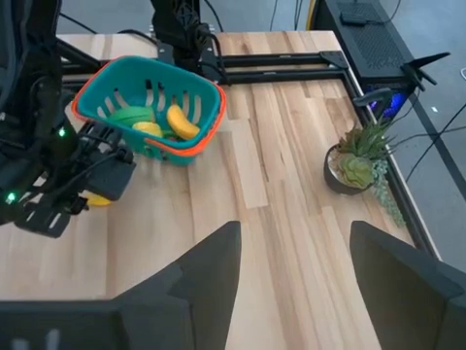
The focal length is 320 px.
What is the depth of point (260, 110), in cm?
69.4
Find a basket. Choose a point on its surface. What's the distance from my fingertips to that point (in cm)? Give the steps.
Where the fingertips would meet: pixel (301, 231), depth ≈ 10.9 cm
Basket: pixel (135, 81), depth ≈ 60.5 cm
Ahead = object depth − fingertip depth = 60.5 − 10.9 = 49.6 cm
Right of the fingertips ≈ -27.1 cm
Down from the fingertips ≈ -20.5 cm
Total distance = √(ahead² + right² + down²) = √(49.6² + (-27.1)² + (-20.5)²) = 60.1 cm
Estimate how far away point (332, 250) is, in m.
0.556
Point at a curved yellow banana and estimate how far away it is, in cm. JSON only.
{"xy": [185, 129], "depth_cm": 55.2}
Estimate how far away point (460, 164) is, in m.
1.890
